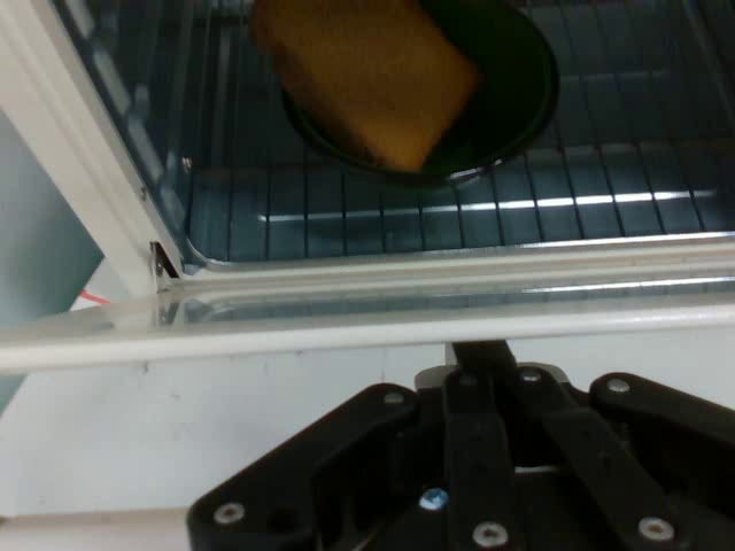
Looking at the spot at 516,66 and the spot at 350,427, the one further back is the spot at 516,66.
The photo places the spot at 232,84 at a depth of 47.9 centimeters.
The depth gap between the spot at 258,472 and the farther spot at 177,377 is 31.2 centimeters.
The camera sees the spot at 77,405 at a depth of 42.4 centimeters.
